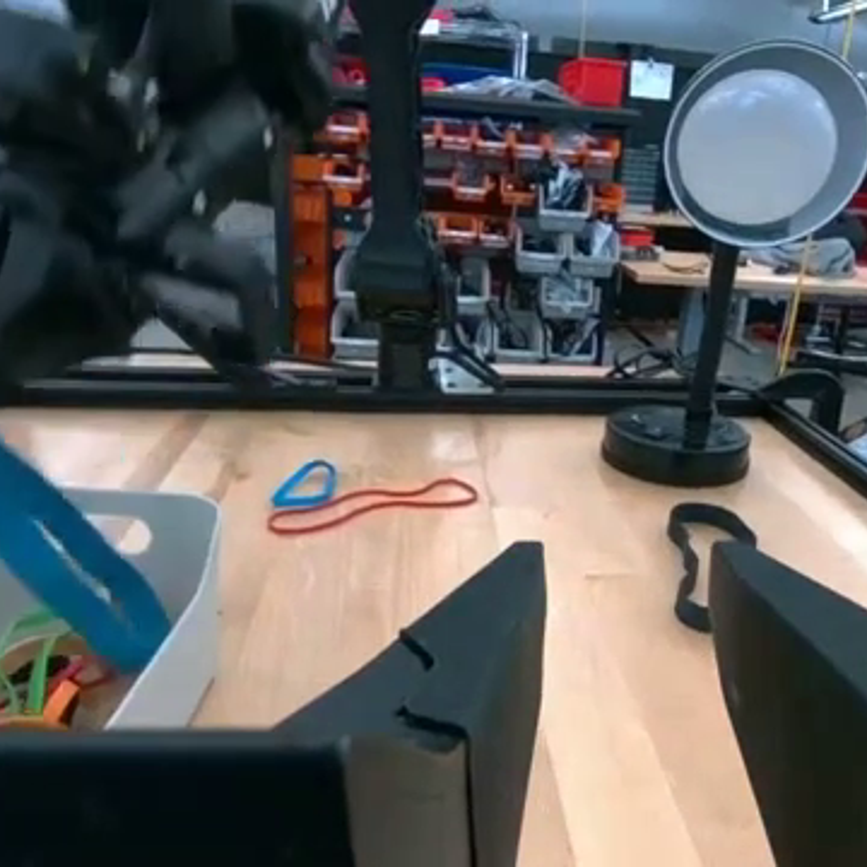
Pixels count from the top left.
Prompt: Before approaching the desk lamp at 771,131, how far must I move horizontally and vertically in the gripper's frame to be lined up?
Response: 12.3 cm right, then 6.3 cm up.

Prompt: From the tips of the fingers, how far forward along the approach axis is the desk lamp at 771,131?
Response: Approximately 40.7 cm.

